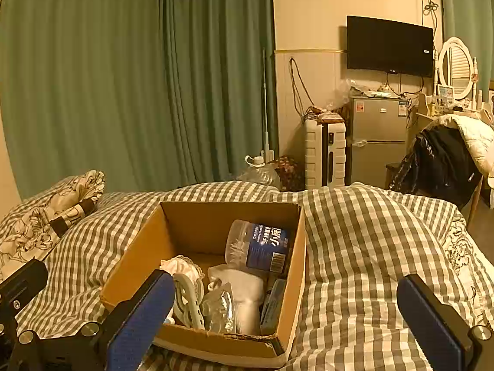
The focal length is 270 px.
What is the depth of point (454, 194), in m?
1.026
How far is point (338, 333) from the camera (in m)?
0.268
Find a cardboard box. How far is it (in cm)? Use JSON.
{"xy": [194, 230], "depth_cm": 40.3}
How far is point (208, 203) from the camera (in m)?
0.371
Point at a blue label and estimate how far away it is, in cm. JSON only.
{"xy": [269, 242], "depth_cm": 33.2}
